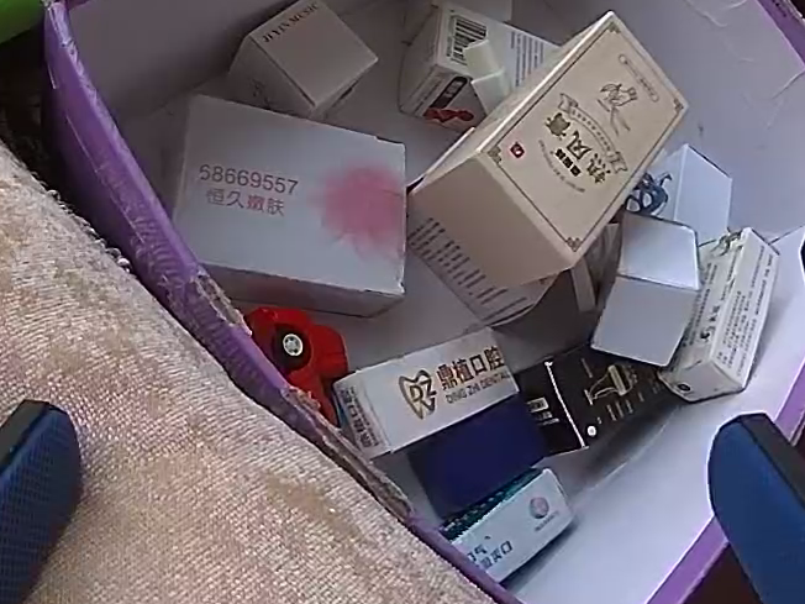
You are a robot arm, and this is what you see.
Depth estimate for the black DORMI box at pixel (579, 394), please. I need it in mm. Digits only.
284
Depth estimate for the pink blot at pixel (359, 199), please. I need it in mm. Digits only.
283
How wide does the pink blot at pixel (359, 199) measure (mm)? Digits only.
32
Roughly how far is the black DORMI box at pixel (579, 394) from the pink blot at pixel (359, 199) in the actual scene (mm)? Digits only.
114
